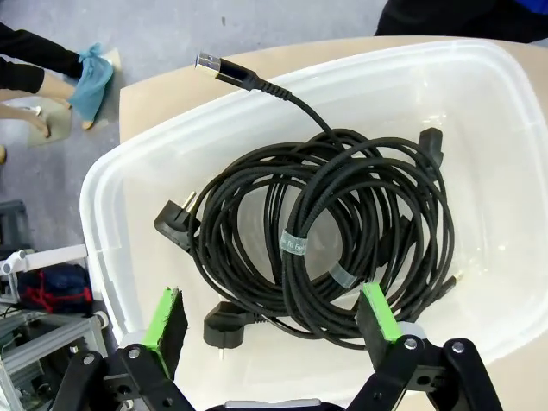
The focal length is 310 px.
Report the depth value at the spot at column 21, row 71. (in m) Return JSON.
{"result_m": 0.857}
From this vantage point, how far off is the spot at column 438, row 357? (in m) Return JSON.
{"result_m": 0.089}
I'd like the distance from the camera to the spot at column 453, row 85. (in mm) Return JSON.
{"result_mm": 203}
